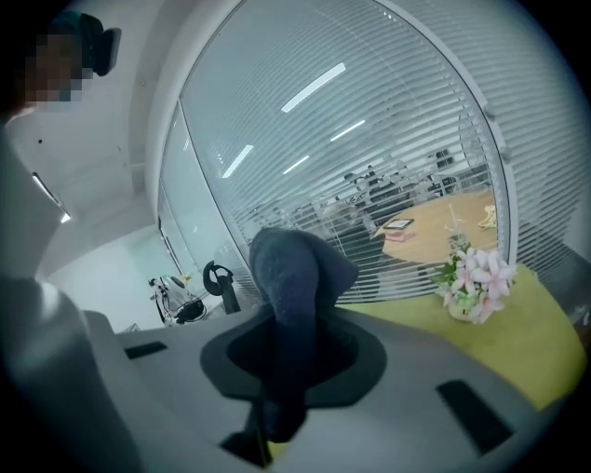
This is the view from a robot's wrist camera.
Q1. Need depth of point (296, 210) from the camera.
A1. 487 millimetres.

Q2. Does point (344, 157) or point (296, 220) sit farther from the camera?
A2. Point (296, 220).

Q3. what is distance between point (200, 209) and point (344, 157)
A3. 885 millimetres.

